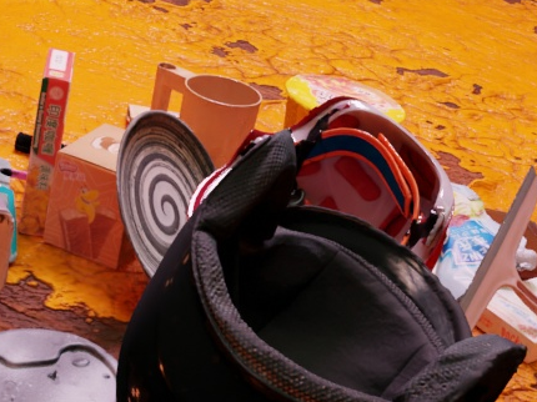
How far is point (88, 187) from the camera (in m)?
1.020
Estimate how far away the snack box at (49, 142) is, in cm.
105.0
